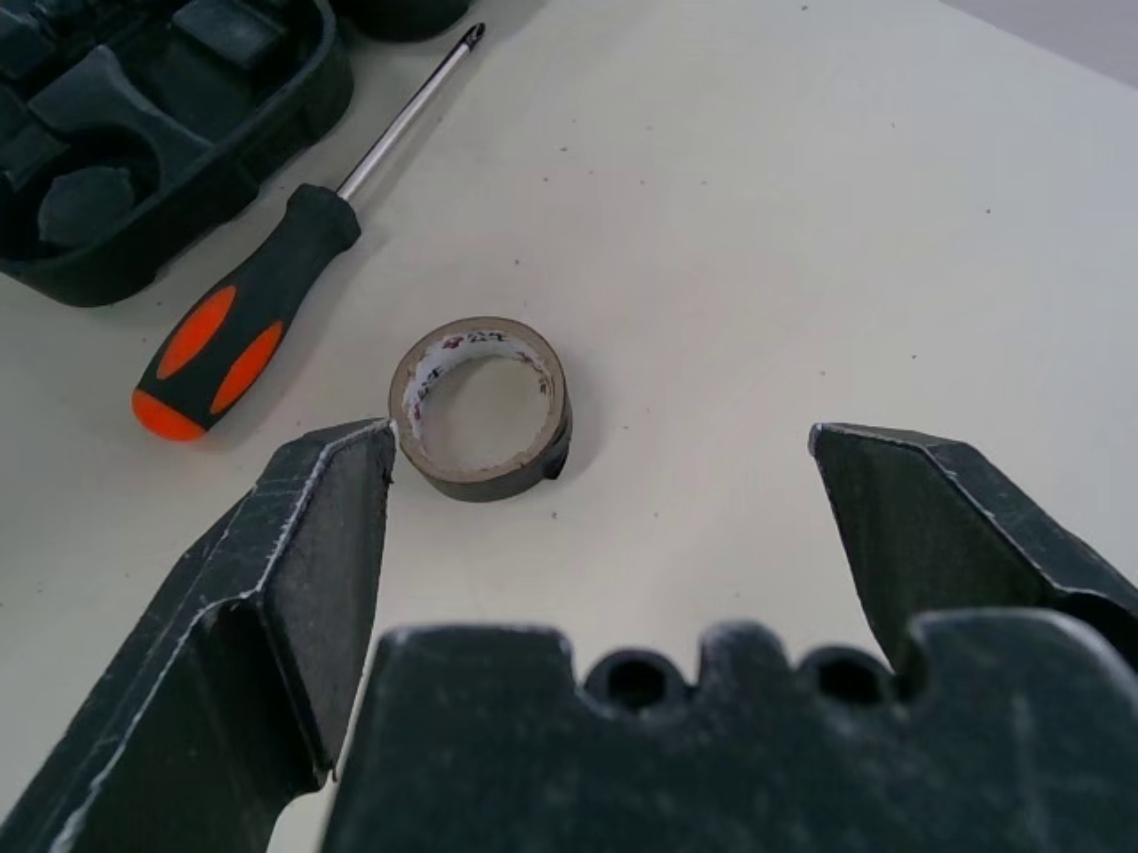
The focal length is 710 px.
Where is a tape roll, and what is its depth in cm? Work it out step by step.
Pixel: (472, 338)
Endpoints: (455, 322), (510, 496)
Apparent size = sqrt((510 - 455)^2 + (496 - 322)^2) = 182 px
True size: about 5.4 cm
Distance from the camera = focal length * true size / apparent size = 710 * 5.4 / 182 = 21.1 cm
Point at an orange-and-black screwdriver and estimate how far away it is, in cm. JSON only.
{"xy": [219, 350], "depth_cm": 20.8}
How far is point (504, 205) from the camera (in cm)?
25.1
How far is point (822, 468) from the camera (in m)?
0.11
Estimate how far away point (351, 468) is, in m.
0.08
